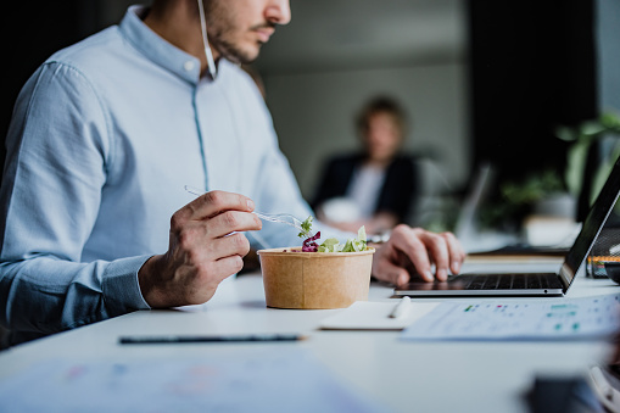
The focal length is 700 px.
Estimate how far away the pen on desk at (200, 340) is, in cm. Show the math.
Edges: (117, 340), (306, 337)
True span ≈ 19.5 cm
Apparent span = sqrt((306 - 117)^2 + (340 - 337)^2) = 189 px
Depth = focal length * true span / apparent span = 700 * 19.5 / 189 = 72.2 cm
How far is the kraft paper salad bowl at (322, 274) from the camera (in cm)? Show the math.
Edges: (262, 277), (370, 278)
True span ≈ 14.8 cm
Apparent span = sqrt((370 - 262)^2 + (278 - 277)^2) = 108 px
Depth = focal length * true span / apparent span = 700 * 14.8 / 108 = 95.9 cm
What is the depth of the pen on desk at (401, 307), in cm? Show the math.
Edges: (409, 296), (391, 318)
True span ≈ 3.4 cm
Apparent span = sqrt((409 - 391)^2 + (318 - 296)^2) = 28 px
Depth = focal length * true span / apparent span = 700 * 3.4 / 28 = 85.0 cm
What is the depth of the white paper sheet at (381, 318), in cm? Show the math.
Edges: (319, 328), (438, 302)
True span ≈ 14.8 cm
Apparent span = sqrt((438 - 319)^2 + (328 - 302)^2) = 122 px
Depth = focal length * true span / apparent span = 700 * 14.8 / 122 = 84.9 cm
